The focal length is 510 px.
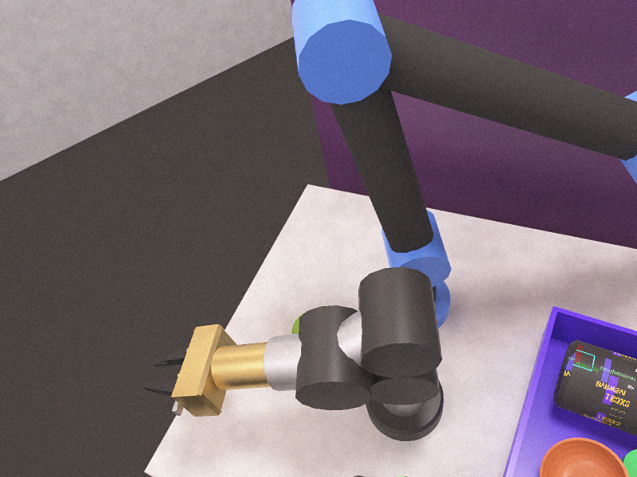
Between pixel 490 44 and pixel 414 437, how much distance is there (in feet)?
1.844

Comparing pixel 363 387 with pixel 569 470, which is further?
pixel 569 470

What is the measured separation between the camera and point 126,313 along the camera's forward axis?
2075 millimetres

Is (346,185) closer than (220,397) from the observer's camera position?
No

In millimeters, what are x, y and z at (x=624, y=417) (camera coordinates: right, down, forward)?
(356, 209, 598)

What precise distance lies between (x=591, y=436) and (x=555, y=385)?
7.2cm

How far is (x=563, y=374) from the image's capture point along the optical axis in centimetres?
63.6

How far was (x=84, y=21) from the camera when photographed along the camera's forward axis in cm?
250.2

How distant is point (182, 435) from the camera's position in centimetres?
74.1

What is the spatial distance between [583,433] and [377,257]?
0.392 m

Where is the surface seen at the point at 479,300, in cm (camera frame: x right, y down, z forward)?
(25.0, 9.7, 79.6)

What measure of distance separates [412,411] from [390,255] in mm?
202

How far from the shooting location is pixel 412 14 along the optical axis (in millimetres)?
760

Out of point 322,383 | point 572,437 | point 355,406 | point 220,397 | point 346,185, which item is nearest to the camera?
point 322,383

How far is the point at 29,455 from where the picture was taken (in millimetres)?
1766

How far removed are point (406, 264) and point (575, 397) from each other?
0.841 feet

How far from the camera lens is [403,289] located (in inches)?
20.33

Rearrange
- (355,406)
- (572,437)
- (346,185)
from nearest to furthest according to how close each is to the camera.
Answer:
(355,406) → (572,437) → (346,185)

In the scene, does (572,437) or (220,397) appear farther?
(572,437)

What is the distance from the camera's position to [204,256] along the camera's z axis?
219.4 cm

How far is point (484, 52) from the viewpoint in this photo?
1.512 ft

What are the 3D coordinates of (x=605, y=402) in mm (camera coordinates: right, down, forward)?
(337, 193, 603)

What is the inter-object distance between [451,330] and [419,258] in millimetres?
192
